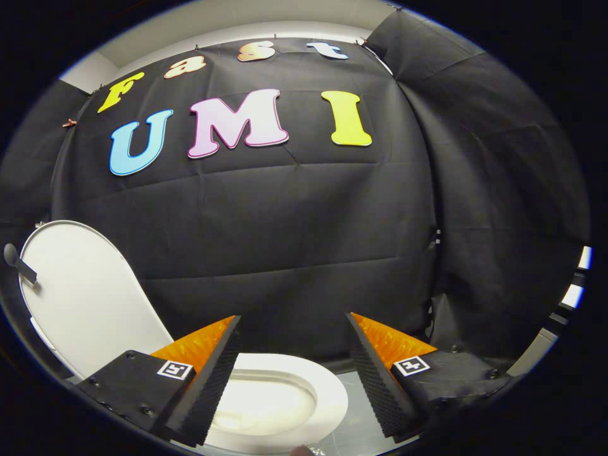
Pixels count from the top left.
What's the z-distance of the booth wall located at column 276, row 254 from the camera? 25.8 inches
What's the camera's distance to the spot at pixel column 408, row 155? 28.2 inches
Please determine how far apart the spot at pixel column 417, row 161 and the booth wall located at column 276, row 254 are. 27.3 inches
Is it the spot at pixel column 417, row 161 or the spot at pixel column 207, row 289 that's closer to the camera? the spot at pixel column 207, row 289
